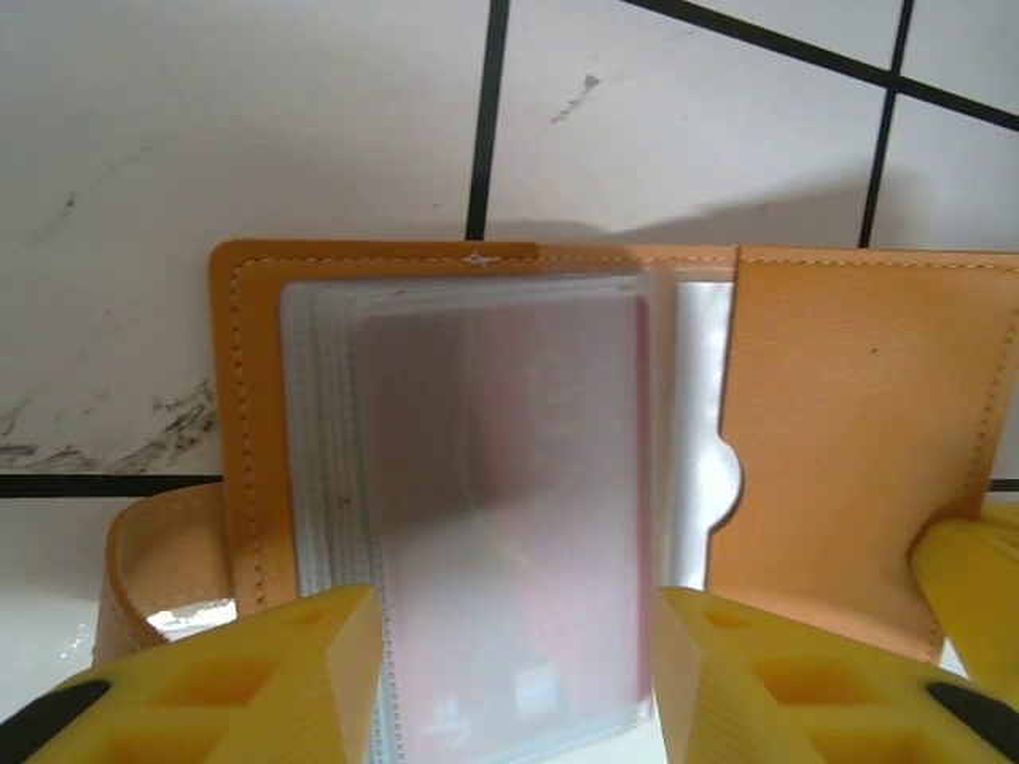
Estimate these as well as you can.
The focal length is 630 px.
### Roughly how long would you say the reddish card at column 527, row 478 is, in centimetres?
7.7

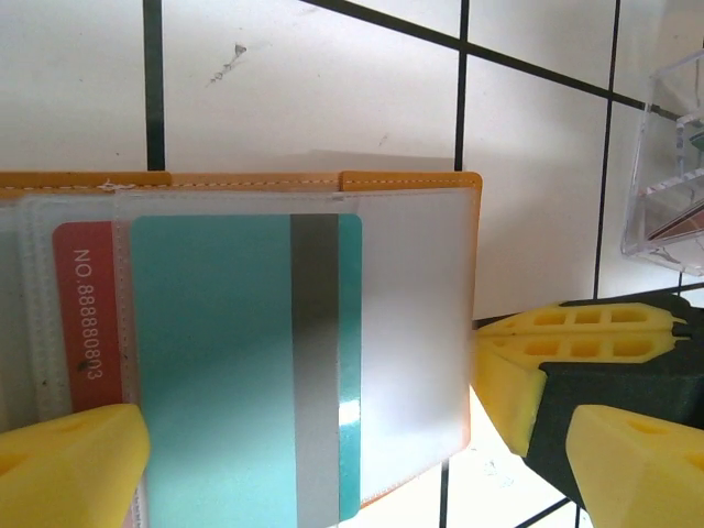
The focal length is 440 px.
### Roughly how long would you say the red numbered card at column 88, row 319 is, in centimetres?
3.7

